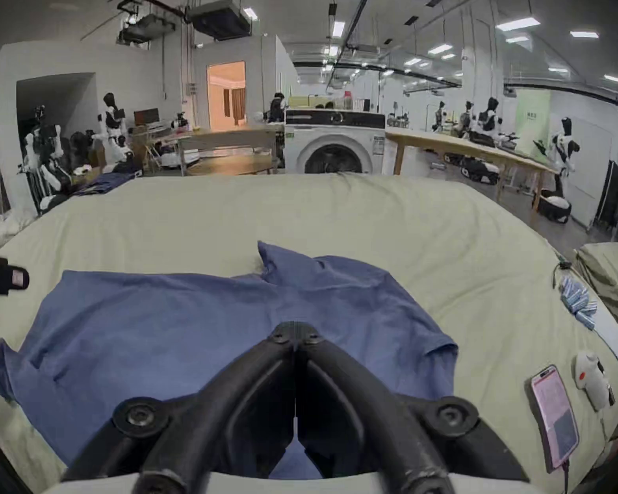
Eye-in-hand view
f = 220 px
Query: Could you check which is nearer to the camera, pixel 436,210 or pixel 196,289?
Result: It's pixel 196,289.
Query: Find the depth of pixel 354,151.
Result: Approximately 1.21 meters.
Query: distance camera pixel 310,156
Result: 1.24 meters, roughly.
